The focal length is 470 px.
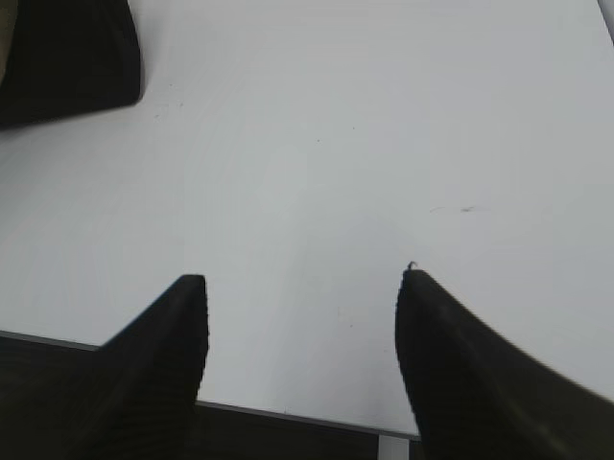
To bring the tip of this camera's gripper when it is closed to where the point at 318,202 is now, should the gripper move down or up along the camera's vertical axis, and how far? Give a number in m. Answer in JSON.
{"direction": "up", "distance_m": 0.034}

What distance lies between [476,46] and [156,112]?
1.144ft

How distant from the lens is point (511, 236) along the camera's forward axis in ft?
1.293

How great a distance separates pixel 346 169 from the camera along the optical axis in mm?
429

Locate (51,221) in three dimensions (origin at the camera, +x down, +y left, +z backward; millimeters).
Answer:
(8, 215, -395)

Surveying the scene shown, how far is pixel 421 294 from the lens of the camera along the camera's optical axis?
0.103 metres

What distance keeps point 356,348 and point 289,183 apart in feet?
0.511

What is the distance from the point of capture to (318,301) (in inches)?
14.19

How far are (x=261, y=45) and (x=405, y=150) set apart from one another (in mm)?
205

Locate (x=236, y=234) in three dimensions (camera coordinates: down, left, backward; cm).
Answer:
(1.8, 6.0, -39.1)

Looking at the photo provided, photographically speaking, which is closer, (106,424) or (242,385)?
(106,424)

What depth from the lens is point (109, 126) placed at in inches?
17.78

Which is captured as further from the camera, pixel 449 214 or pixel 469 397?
pixel 449 214

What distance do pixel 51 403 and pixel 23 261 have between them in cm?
36.2

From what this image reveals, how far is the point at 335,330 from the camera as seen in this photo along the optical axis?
349 mm

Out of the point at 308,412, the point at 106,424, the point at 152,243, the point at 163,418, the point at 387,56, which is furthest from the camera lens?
the point at 387,56

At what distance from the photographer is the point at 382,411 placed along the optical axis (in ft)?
1.047

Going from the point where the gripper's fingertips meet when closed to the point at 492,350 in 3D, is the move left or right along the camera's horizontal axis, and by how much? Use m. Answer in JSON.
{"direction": "right", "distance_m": 0.033}

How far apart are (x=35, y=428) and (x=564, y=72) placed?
0.565m

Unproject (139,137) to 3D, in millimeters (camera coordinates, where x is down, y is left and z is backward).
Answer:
(-71, 160, -446)

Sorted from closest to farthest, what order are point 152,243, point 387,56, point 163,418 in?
point 163,418, point 152,243, point 387,56

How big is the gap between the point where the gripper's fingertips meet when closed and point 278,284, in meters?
0.250

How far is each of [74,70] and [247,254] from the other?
0.223 meters

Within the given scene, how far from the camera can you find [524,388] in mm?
71

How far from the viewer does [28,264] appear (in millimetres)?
375

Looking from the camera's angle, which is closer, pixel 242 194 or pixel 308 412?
pixel 308 412

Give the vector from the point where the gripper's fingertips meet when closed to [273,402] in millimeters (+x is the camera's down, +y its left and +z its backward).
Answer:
(104, 23, -201)
